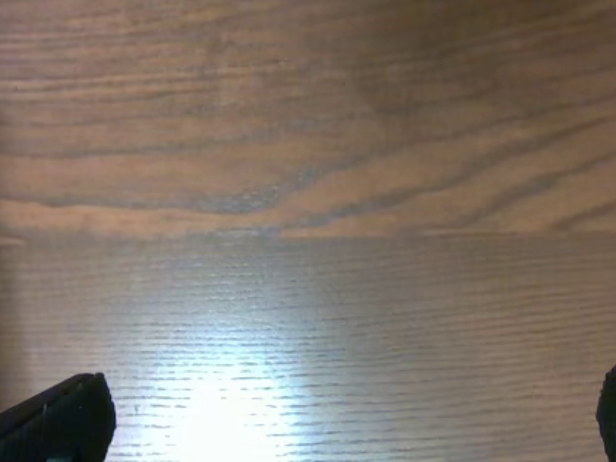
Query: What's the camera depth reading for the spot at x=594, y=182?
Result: 23.1 cm
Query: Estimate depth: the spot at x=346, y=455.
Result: 25.6 cm
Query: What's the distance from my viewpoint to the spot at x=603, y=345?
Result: 23.5 cm
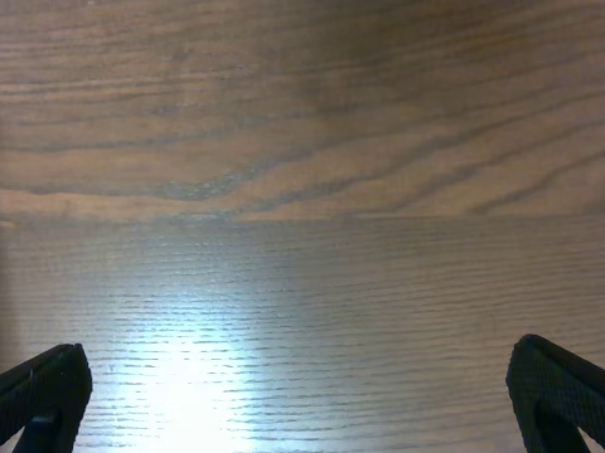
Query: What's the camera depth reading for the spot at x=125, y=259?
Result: 25.1 cm
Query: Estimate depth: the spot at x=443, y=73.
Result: 23.9 cm
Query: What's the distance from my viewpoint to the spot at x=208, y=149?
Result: 24.5 cm
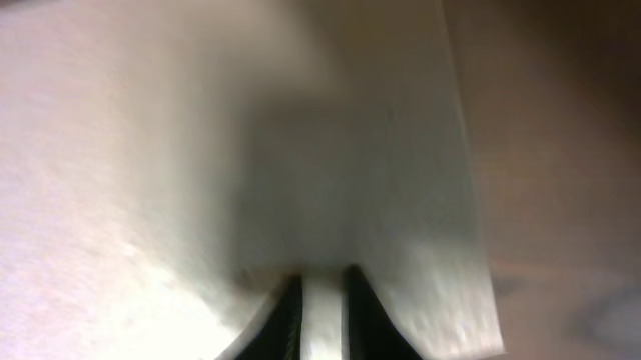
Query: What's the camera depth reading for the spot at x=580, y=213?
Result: 19.9 cm
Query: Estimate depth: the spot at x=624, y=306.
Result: 20.7 cm
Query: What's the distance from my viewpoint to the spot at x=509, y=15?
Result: 18.3 cm
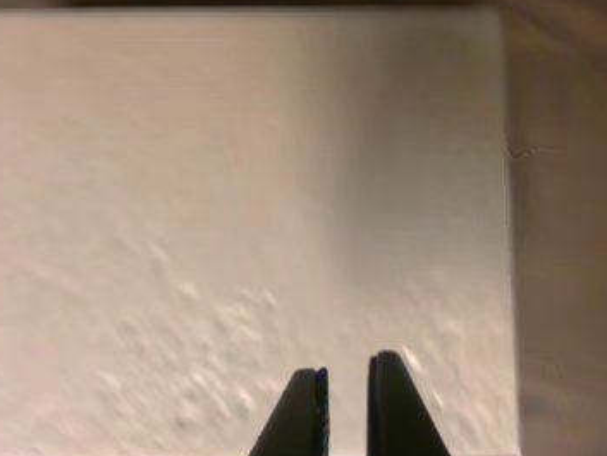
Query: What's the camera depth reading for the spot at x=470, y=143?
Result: 17.6 cm
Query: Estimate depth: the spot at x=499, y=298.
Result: 17.7 cm
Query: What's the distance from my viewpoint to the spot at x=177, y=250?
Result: 17.1 cm
